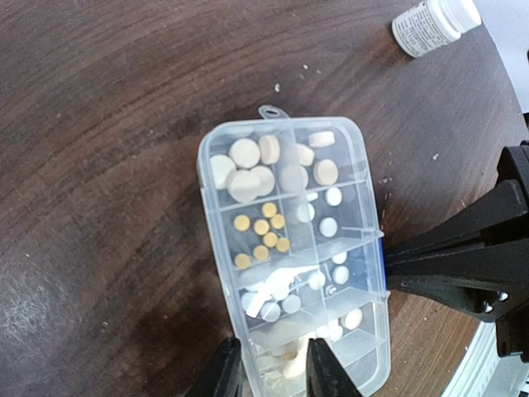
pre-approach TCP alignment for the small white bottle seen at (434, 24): right 10.1 cm and up 13.9 cm
